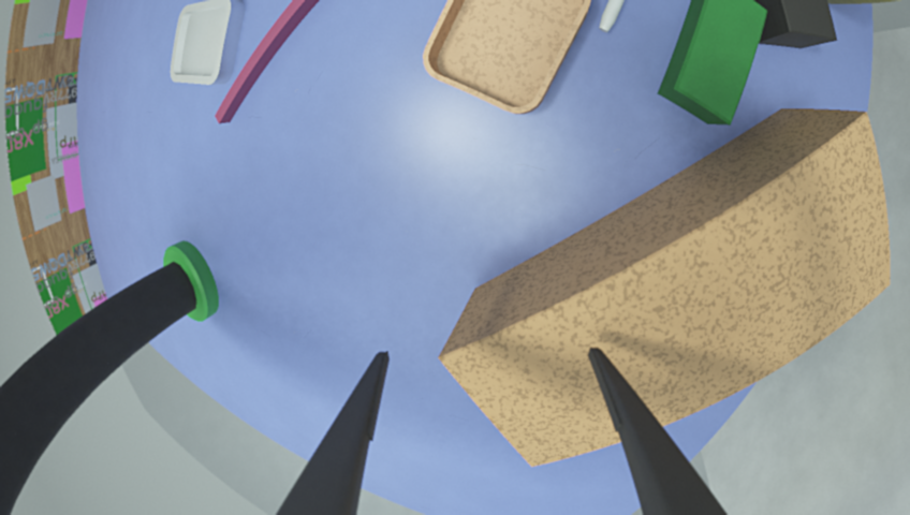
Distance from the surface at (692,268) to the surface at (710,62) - 9 centimeters
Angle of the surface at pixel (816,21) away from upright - 90 degrees
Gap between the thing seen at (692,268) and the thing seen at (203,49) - 24 centimeters
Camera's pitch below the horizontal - 63 degrees
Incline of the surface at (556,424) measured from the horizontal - 0 degrees
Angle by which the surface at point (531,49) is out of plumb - 90 degrees
